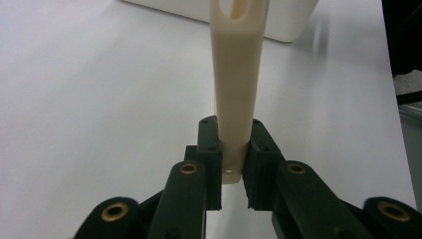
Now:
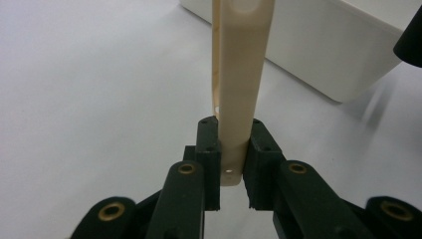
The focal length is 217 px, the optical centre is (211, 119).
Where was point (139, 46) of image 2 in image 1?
[87, 43]
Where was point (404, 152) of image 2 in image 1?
[353, 66]
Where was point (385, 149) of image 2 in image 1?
[338, 68]
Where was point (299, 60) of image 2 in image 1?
hidden
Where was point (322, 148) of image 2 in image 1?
[288, 81]
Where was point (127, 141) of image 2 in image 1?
[106, 127]
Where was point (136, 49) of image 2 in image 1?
[85, 46]
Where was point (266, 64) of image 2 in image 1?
hidden
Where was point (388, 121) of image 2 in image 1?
[333, 47]
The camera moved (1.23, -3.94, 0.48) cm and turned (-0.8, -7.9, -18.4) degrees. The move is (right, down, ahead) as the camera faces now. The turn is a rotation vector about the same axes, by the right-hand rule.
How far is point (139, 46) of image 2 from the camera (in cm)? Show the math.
Match in image 1: (87, 43)
Lens distortion: small
With the camera's turn undone = (87, 43) rotated by (0.8, 7.9, 18.4) degrees = (151, 15)
Parallax in y = 15 - 46 = -31 px
Pixels from centre = 15 - 119 = -104 px
Depth = (focal length · move down - pixels from centre · move ahead) / parallax = (217 · (-3.94) - (-104) · 0.48) / (-31) = (-854.98 - (-49.92)) / (-31) = -805.06 / (-31) = 26.0 cm
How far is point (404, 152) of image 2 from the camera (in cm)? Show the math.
Match in image 1: (353, 66)
Lens distortion: small
With the camera's turn undone = (353, 66) rotated by (0.8, 7.9, 18.4) degrees = (412, 115)
Parallax in y = 115 - 152 = -37 px
Pixels from centre = 115 - 119 = -4 px
Depth = (focal length · move down - pixels from centre · move ahead) / parallax = (217 · (-3.94) - (-4) · 0.48) / (-37) = (-854.98 - (-1.92)) / (-37) = -853.06 / (-37) = 23.1 cm
